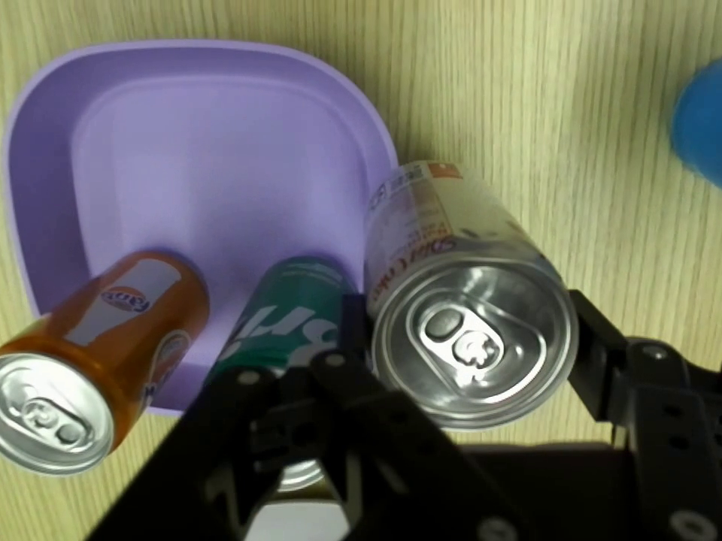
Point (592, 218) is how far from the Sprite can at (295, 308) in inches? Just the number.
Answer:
6.1
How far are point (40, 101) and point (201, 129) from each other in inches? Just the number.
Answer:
2.7
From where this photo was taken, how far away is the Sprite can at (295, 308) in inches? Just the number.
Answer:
8.8
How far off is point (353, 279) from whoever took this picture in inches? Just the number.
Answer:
11.2
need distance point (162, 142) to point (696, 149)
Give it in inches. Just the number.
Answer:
9.6
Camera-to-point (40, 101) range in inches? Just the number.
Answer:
9.6
